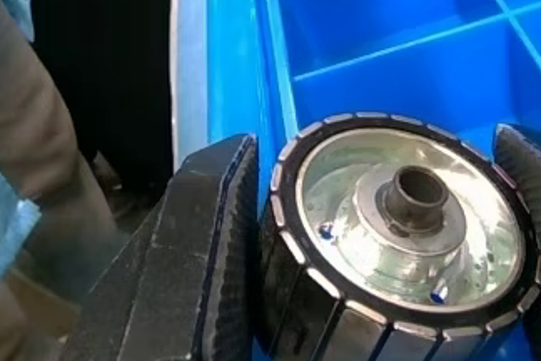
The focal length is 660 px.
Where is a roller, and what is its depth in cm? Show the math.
Pixel: (403, 258)
Edges: (261, 243), (534, 299)
Apparent size = √((534 - 261)² + (299 - 243)²) = 279 px
Actual size ≈ 3.3 cm
Distance = focal length × actual size / apparent size = 660 × 3.3 / 279 = 7.8 cm
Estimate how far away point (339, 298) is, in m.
0.070
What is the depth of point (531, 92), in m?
0.151
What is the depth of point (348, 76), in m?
0.159
